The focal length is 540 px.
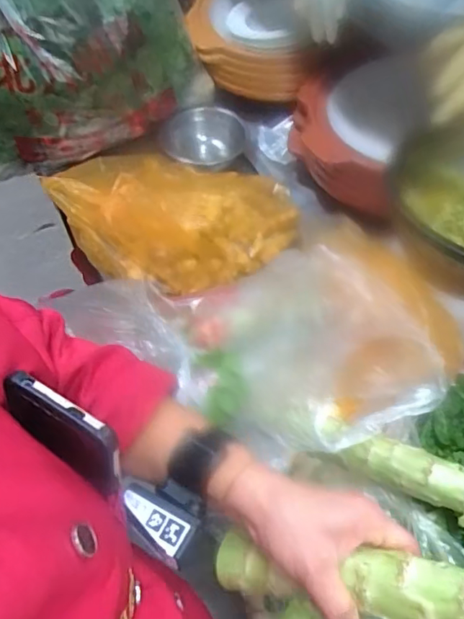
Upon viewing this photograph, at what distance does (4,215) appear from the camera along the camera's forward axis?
2.149 metres

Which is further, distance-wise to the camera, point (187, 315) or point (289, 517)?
point (187, 315)

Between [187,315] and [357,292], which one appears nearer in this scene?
[357,292]

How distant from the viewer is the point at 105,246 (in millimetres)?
867

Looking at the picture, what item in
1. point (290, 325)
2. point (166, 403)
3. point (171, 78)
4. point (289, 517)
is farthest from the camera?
point (171, 78)

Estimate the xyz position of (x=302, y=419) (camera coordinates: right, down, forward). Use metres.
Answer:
(0.068, 0.105, 0.509)

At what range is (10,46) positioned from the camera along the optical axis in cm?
88.4

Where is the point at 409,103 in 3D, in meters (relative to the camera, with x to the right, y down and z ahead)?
(0.343, -0.395, 1.038)

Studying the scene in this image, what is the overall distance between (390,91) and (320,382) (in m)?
0.711

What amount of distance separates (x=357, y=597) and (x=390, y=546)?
0.042m

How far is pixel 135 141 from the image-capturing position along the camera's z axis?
1.096 metres

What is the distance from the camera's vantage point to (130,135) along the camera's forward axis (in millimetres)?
1074

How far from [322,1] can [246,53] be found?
0.202 metres

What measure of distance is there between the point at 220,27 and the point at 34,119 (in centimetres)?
49.1

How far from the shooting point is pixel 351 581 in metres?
0.345

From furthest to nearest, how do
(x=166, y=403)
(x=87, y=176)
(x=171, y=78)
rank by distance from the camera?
1. (x=171, y=78)
2. (x=87, y=176)
3. (x=166, y=403)

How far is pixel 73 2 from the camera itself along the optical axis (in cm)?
85.9

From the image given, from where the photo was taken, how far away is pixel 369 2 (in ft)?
2.847

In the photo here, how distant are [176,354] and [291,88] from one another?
753 mm

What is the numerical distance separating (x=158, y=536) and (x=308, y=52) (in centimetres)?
95.4

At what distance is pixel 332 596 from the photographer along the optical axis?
1.104 ft

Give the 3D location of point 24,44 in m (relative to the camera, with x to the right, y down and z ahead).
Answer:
(-0.325, -0.415, 0.876)
